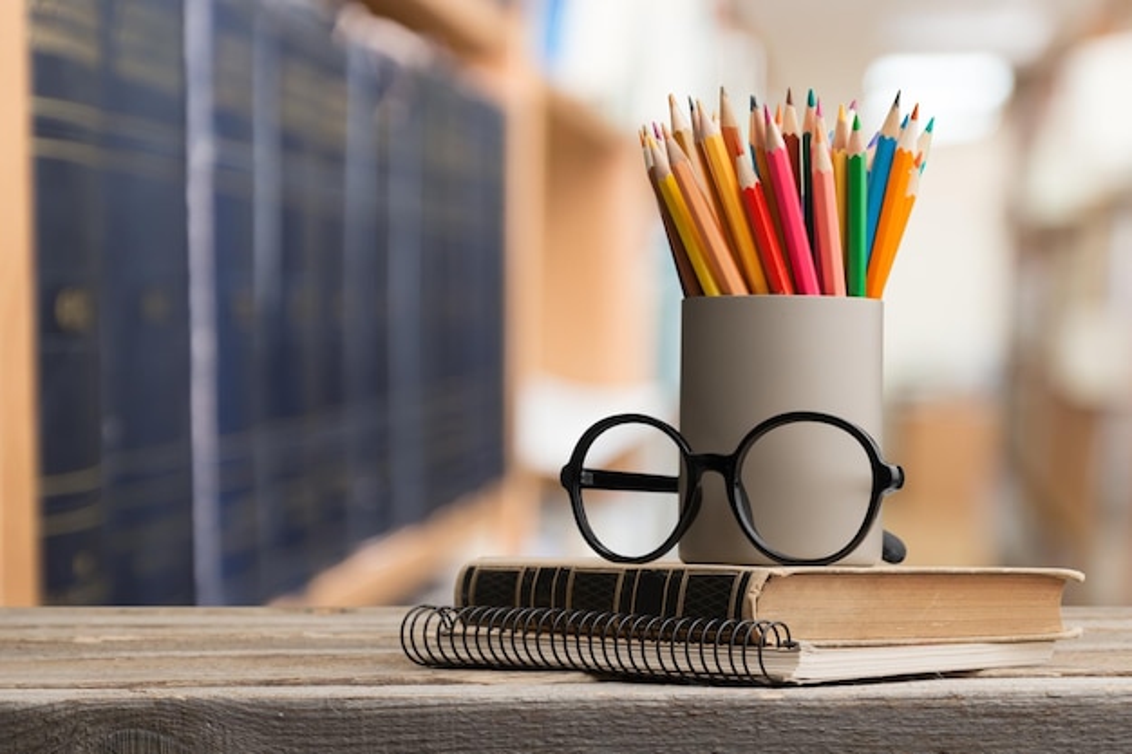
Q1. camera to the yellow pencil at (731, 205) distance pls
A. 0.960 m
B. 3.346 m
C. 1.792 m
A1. A

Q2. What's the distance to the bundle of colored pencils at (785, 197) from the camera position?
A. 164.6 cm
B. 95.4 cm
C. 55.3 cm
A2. B

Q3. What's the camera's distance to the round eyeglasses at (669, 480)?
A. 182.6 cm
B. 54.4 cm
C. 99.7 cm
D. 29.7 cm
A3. C

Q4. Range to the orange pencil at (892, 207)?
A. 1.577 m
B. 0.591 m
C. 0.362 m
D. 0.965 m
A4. D

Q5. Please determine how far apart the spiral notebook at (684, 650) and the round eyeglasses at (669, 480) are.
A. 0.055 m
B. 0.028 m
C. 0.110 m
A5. C

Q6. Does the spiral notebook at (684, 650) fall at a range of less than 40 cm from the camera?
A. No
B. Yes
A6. A

